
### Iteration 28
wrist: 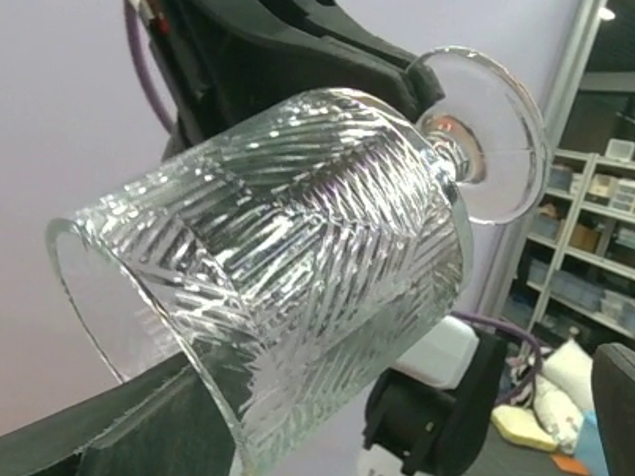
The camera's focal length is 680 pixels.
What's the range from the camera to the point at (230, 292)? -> Approximately 12.1 cm.
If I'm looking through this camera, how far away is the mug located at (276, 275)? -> Approximately 12.5 cm.
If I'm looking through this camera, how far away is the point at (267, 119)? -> Approximately 15.3 cm.
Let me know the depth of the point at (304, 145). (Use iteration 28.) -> Approximately 14.2 cm.

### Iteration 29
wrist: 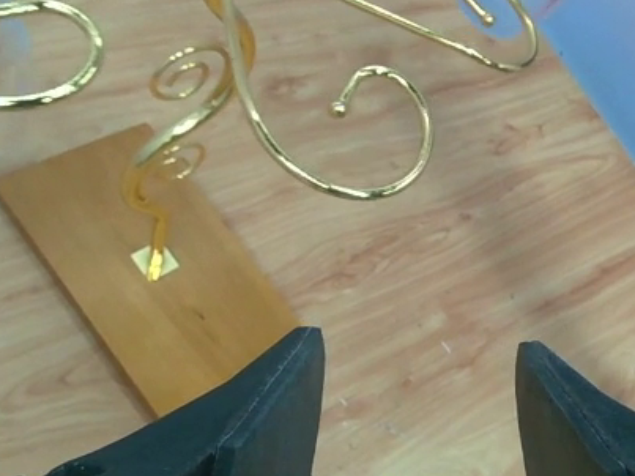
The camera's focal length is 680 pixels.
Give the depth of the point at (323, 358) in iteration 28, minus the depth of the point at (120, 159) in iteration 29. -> -40.5 cm.
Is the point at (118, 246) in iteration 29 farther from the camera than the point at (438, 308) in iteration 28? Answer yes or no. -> Yes.
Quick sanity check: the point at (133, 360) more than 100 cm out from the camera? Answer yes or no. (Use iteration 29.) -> No.
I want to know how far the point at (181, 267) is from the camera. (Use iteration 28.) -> Approximately 12.0 cm.
